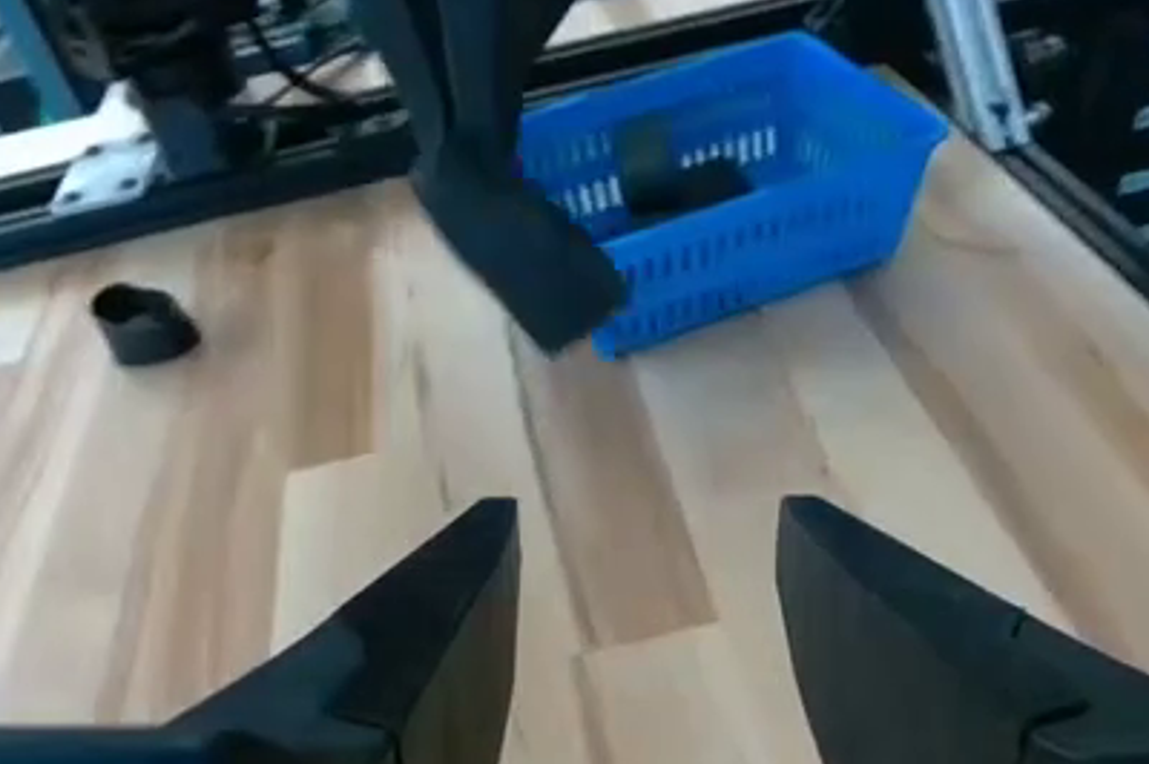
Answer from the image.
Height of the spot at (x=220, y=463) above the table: 0 cm
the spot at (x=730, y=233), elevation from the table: 4 cm
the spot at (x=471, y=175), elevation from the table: 15 cm
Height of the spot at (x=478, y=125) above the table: 15 cm
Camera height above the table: 23 cm
